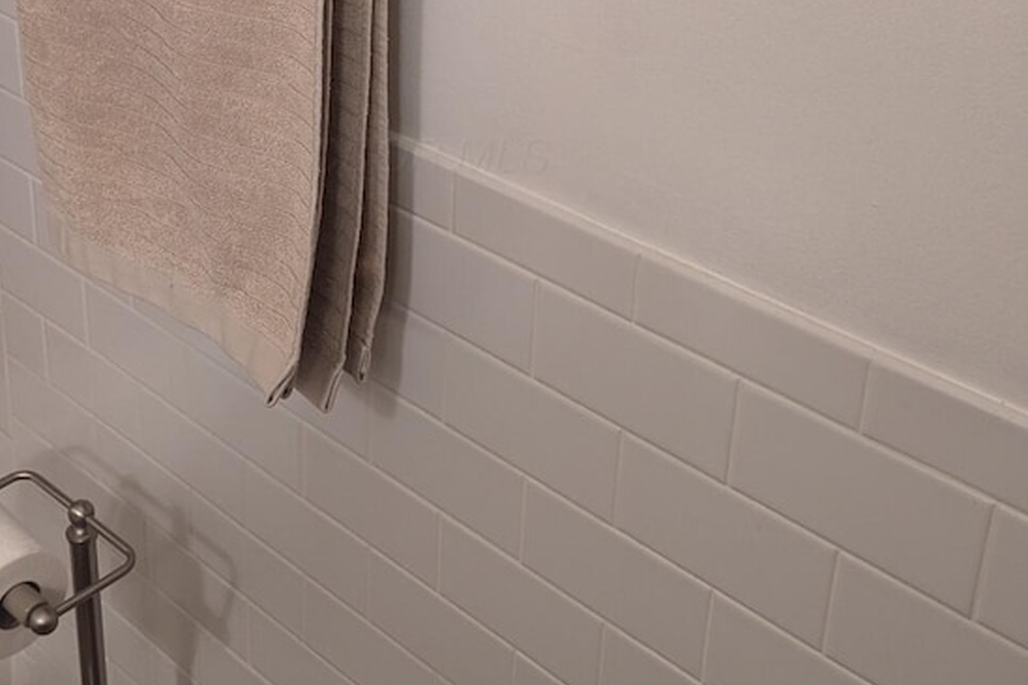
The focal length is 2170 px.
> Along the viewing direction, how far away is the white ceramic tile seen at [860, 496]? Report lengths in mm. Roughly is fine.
1025 millimetres.
